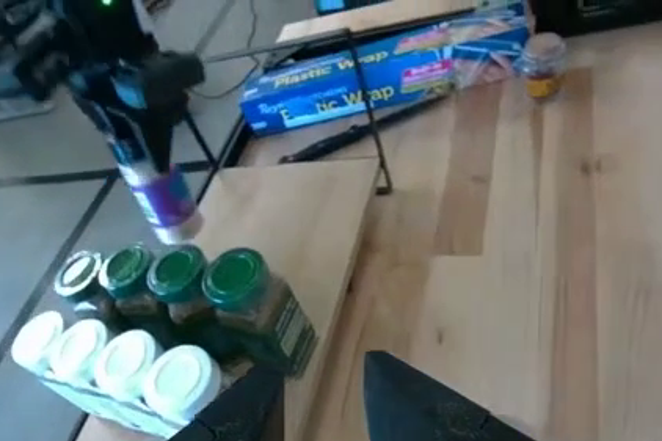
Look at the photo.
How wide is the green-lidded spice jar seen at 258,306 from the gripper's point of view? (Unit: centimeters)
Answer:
5
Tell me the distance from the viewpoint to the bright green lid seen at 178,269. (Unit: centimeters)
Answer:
35
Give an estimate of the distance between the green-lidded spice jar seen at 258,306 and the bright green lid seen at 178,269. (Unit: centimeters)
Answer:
7
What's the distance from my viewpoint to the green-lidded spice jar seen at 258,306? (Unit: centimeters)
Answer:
33
